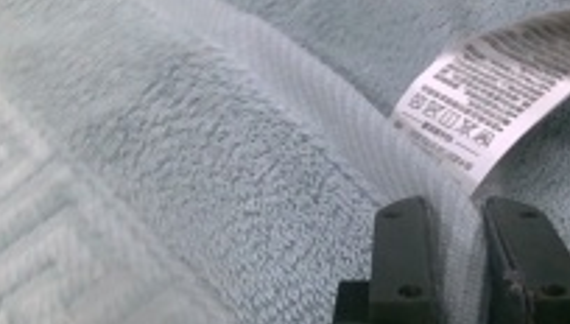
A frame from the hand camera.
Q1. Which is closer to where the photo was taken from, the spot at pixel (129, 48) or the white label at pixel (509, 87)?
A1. Going with the white label at pixel (509, 87).

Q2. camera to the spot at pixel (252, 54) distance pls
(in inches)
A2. About 6.7 inches from the camera.

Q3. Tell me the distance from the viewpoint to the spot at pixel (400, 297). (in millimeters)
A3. I'd estimate 73 millimeters.

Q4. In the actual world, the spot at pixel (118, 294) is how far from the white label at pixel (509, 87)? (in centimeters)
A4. Approximately 9.1 centimeters.

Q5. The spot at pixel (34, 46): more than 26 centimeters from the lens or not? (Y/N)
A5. N

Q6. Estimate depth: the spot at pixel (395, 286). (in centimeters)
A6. The depth is 7.5 centimeters.

